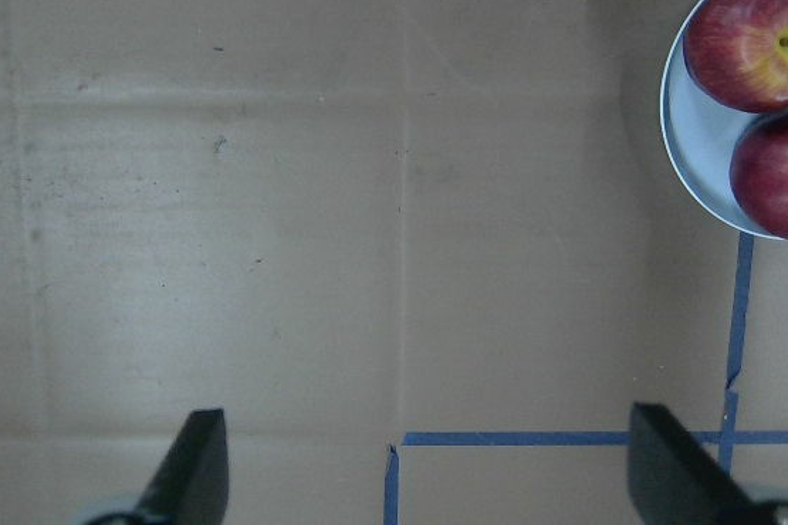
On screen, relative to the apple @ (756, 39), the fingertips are lower.
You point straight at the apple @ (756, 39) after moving 0.192 m to the right and 0.117 m up.
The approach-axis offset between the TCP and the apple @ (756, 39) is 0.210 m.
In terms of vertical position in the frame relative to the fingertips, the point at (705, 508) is further down.
